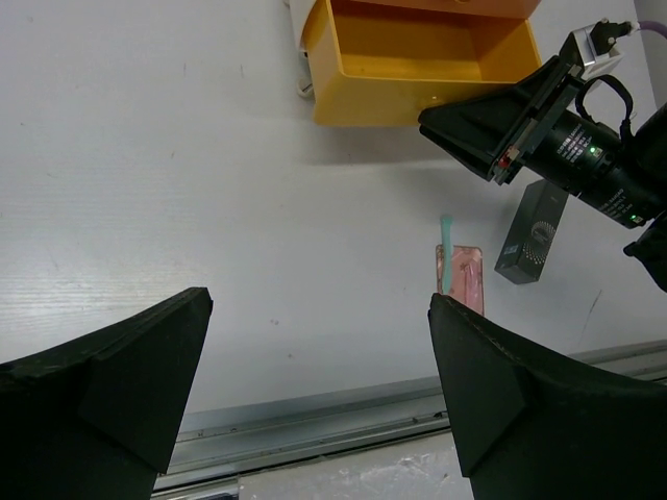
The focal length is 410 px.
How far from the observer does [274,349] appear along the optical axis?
0.443m

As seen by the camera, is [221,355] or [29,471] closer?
[29,471]

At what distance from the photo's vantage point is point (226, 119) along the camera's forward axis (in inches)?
18.31

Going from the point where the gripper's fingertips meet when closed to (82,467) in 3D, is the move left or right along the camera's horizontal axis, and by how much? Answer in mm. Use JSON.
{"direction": "left", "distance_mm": 42}

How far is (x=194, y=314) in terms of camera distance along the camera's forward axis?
0.136m

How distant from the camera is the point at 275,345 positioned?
1.458ft

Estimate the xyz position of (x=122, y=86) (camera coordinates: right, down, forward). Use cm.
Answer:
(-22.6, -17.9, 43.4)

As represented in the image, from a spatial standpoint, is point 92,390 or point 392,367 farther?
point 392,367

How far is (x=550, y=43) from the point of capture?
66.5cm

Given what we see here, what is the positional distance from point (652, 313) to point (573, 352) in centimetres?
18.2

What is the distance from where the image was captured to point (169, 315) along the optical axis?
116 millimetres

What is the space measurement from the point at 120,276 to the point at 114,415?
358mm

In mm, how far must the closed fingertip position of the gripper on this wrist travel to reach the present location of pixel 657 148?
289

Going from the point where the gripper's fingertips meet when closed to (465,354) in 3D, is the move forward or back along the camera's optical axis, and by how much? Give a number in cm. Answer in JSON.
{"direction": "back", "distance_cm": 4.0}

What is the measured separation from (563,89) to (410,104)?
0.124 metres

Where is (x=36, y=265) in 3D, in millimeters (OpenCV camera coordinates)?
(-281, 11, 383)

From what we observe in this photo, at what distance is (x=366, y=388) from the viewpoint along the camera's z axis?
472mm

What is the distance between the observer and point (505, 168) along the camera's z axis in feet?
1.150

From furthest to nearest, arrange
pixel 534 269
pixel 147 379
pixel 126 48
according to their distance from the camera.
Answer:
1. pixel 534 269
2. pixel 126 48
3. pixel 147 379

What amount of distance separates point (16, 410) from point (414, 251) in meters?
0.482

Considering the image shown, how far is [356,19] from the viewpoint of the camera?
0.414 metres

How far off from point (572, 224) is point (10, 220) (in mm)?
706

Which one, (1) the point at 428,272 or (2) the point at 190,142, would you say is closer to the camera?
(2) the point at 190,142

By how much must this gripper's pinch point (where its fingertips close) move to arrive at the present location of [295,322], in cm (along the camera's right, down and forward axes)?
(-3.6, 5.9, 30.6)

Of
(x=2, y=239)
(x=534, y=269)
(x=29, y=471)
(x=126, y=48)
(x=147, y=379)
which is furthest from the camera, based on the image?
(x=534, y=269)

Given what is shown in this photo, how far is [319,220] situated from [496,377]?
0.403 m

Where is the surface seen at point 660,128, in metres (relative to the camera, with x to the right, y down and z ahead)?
(0.229, -0.088, 0.284)
